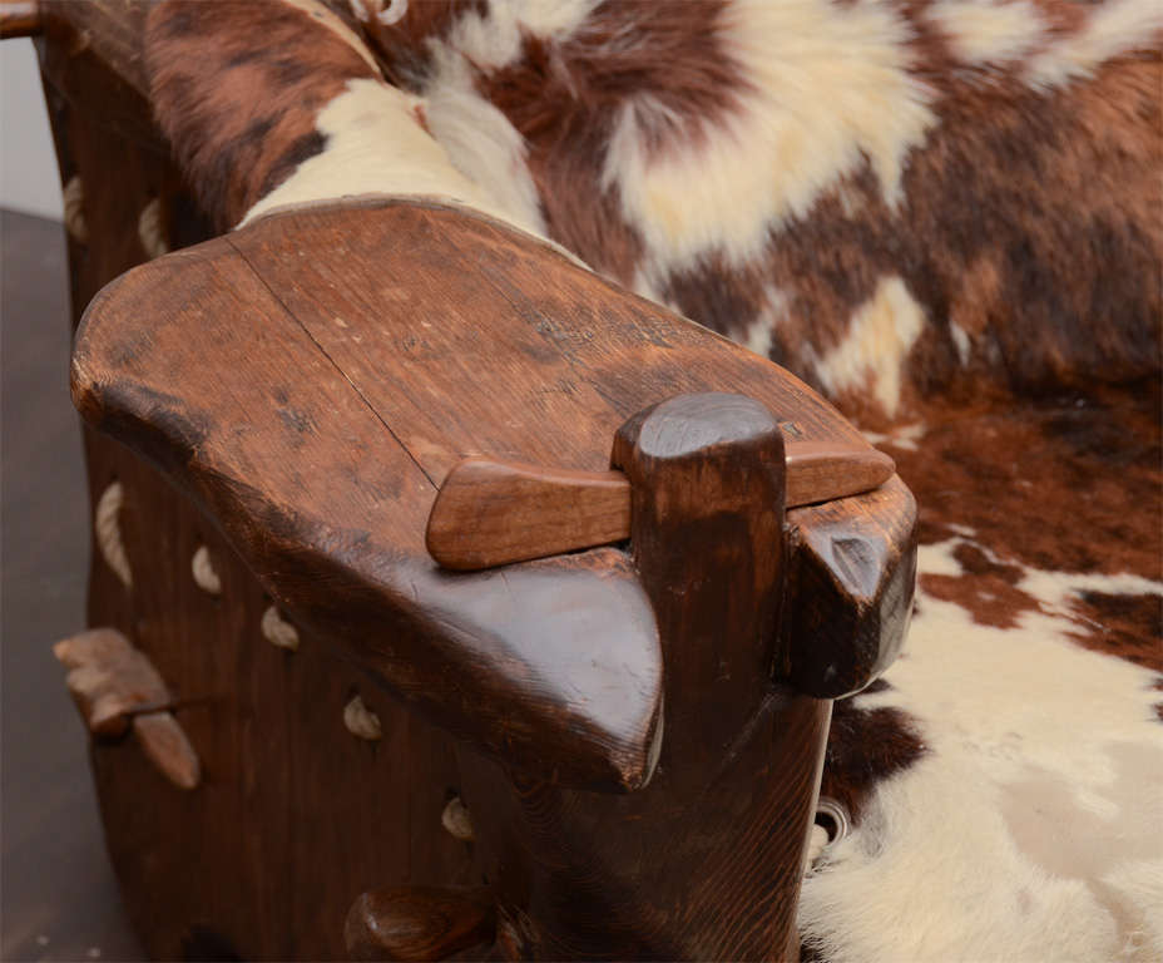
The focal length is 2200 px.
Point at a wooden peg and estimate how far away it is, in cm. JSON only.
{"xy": [595, 503], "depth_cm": 85.6}
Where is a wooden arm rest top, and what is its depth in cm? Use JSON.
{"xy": [430, 386], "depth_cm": 93.6}
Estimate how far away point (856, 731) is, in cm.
108.0
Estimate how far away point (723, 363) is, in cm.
97.2
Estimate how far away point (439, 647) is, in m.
0.843
